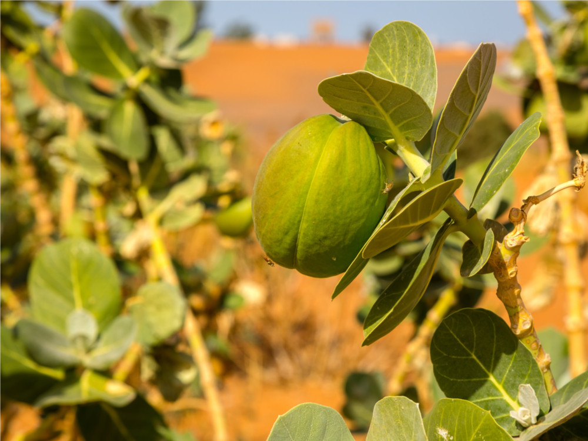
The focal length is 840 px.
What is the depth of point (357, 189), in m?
0.515
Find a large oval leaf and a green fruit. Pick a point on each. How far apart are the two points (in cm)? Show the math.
Large oval leaf: at (464, 104), depth ≈ 50.4 cm
Green fruit: at (318, 196), depth ≈ 51.1 cm
Gap in the image plane ≈ 10.2 cm
Depth gap = 51.1 − 50.4 = 0.7 cm
Total distance = √(gap in the image plane² + depth gap²) = √(10.2² + 0.7²) = 10.2 cm
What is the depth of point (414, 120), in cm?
51.4
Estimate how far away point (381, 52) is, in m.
0.541
